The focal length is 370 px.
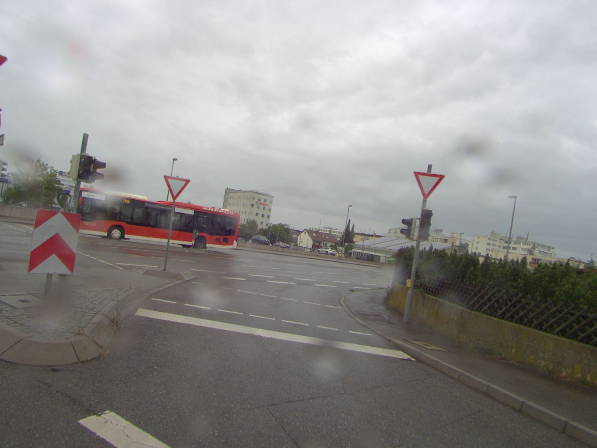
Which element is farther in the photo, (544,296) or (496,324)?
(496,324)

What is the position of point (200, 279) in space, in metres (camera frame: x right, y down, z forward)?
(-3.27, 1.78, 12.04)

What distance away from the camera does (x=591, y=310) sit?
6278mm

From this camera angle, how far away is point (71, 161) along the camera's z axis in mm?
8436

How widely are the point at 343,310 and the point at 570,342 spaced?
5830mm

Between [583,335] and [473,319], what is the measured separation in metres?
2.09

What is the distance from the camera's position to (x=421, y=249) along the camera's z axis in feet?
39.5

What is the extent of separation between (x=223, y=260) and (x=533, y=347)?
1721 centimetres

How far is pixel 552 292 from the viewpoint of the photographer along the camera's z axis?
7.00 m

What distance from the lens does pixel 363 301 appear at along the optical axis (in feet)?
45.4

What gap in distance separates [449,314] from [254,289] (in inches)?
238

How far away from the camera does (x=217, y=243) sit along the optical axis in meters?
27.9

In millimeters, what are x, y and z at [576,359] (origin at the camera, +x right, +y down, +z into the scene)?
(4477, 2103, 6140)

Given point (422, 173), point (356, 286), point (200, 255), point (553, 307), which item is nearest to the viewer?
point (553, 307)

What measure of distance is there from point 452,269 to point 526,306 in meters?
2.49

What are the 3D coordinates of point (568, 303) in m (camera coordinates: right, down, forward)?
(4.70, 1.33, 6.65)

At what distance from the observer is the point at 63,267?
439 centimetres

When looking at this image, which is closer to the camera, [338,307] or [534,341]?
[534,341]

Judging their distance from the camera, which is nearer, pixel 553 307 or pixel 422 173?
pixel 553 307

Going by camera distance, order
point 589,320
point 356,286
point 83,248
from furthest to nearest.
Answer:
point 356,286 → point 589,320 → point 83,248

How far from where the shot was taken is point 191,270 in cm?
1420

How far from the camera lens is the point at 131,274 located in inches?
411

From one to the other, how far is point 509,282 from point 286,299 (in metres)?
5.76
